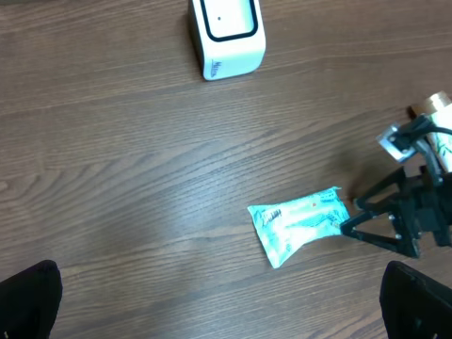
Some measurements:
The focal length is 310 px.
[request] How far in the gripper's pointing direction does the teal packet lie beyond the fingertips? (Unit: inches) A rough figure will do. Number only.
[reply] 11
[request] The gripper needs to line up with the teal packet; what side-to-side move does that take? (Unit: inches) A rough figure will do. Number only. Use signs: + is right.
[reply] 4
